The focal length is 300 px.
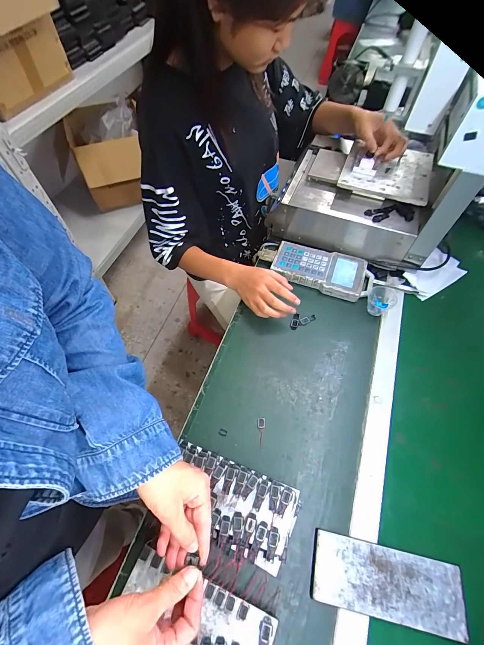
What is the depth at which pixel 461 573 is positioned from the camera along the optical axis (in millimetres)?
413

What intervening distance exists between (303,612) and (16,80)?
1.353 meters

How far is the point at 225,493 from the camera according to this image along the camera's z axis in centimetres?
43.6

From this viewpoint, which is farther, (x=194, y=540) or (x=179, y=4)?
(x=179, y=4)

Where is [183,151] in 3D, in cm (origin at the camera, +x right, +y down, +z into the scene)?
(-12.2, -36.0, 62.0)

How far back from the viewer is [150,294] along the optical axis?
1.495 meters

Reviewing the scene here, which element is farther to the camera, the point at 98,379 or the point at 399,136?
the point at 399,136

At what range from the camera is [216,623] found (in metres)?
0.376

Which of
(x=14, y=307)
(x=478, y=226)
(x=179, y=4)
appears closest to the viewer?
(x=14, y=307)

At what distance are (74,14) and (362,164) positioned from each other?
1.106 metres

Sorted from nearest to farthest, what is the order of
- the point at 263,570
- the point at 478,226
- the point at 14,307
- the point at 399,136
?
the point at 14,307 < the point at 263,570 < the point at 399,136 < the point at 478,226

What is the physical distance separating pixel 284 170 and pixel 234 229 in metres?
0.331

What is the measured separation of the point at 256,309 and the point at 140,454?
34.3 centimetres

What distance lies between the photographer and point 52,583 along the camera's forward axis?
0.883ft

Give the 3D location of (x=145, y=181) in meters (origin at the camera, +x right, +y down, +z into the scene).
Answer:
(-0.210, -0.306, 0.641)

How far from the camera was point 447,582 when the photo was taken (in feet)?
1.340

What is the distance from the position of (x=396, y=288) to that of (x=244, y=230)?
41.5 cm

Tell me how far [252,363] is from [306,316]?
158 mm

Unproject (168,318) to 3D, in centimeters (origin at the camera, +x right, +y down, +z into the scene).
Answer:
(-36.2, -2.0, 145.5)

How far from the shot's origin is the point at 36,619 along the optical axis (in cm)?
24.7

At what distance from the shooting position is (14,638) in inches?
9.33

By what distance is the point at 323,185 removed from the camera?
2.219 feet

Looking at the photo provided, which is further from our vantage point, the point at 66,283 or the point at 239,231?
the point at 239,231
